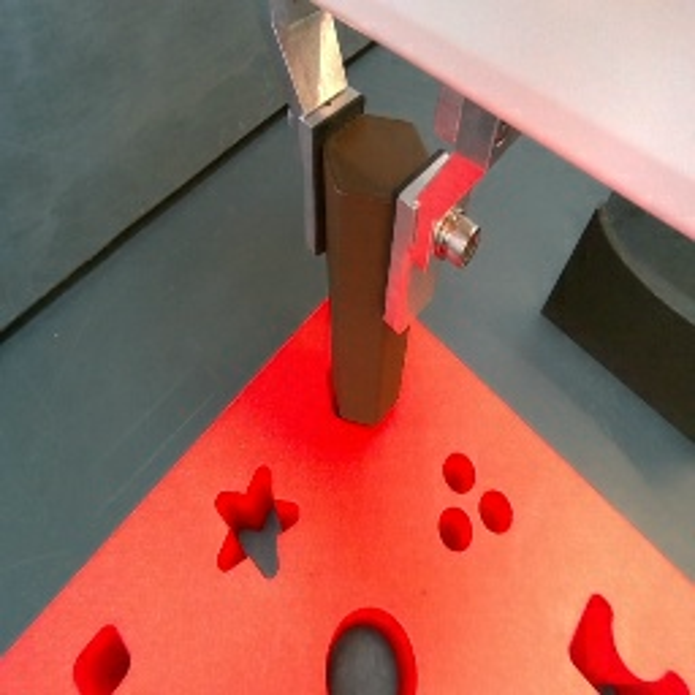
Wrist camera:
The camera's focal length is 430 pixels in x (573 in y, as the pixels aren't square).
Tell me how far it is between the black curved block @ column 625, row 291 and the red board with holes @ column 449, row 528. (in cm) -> ~15.2 cm
